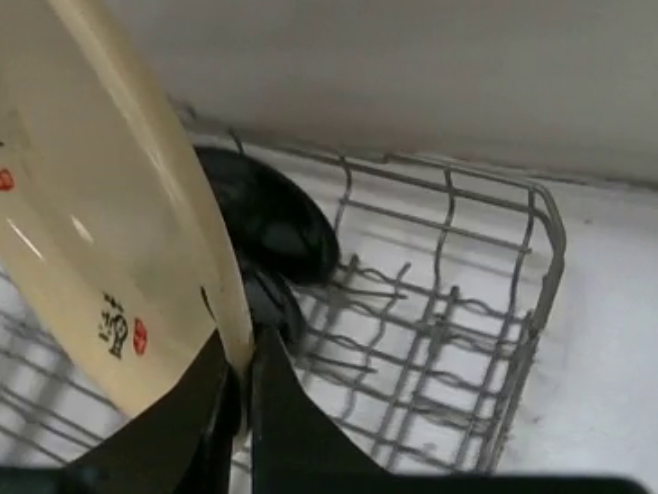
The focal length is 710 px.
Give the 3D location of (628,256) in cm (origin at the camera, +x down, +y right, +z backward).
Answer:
(0.7, 21.6, -52.7)

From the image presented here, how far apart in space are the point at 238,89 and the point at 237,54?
48mm

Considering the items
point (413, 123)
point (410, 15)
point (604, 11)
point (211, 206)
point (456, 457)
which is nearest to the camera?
point (211, 206)

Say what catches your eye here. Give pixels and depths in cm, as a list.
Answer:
- plate (35, 143): 19.9 cm
- rack (494, 269): 54.2 cm

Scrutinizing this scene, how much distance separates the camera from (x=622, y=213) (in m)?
0.543

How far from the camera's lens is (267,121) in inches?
24.56

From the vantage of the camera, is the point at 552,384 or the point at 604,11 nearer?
the point at 604,11

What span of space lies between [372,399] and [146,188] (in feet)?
1.250

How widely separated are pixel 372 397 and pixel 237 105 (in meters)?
0.276

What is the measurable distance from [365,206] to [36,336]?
1.036 ft

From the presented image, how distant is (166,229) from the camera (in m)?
0.174

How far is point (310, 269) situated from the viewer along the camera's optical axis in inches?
19.85

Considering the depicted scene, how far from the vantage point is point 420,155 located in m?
0.594

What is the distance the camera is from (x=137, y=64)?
11.3cm

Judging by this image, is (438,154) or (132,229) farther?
(438,154)

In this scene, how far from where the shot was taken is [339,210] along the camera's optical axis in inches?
23.32

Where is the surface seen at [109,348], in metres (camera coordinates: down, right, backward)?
(0.031, -0.067, -0.211)

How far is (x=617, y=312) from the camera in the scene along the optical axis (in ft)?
1.678
